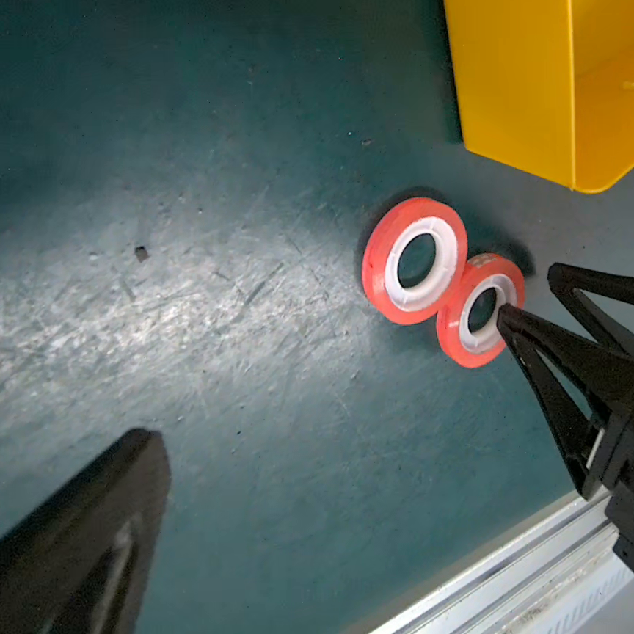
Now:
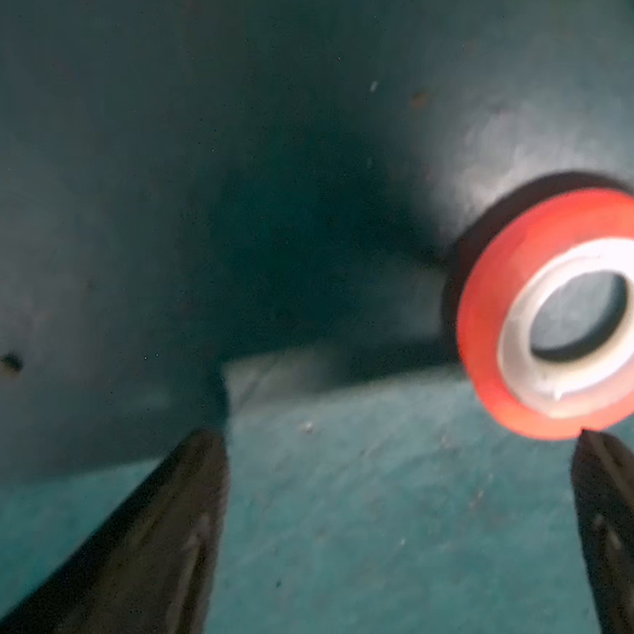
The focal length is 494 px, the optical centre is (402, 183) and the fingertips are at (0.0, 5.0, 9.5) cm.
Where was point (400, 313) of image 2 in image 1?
[345, 251]
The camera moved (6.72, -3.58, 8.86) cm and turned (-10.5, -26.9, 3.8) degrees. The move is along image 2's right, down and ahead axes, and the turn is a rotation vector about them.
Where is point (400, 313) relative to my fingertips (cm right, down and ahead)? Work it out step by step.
Match in image 1: (345, 251)
Lens distortion: small
Corrected for the turn = (345, 251) rotated by (10.5, 26.9, -3.8) degrees = (587, 155)
Parallax in x = 587 - 400 = 187 px
Pixels from centre = 587 - 402 = 185 px
Depth = (focal length · move right - pixels from centre · move ahead) / parallax = (494 · 6.72 - 185 · 8.86) / 187 = (3319.68 - 1639.1) / 187 = 1680.58 / 187 = 9.0 cm
Right of the camera ≈ 0.0 cm
Down from the camera ≈ 2.2 cm
From the fingertips = (right, down, depth) - fingertips = (0.0, 2.2, 9.0) - (0.0, 5.0, 9.5) = (0.0, -2.8, -0.5) cm
Would the fingertips close on that exact spot? no
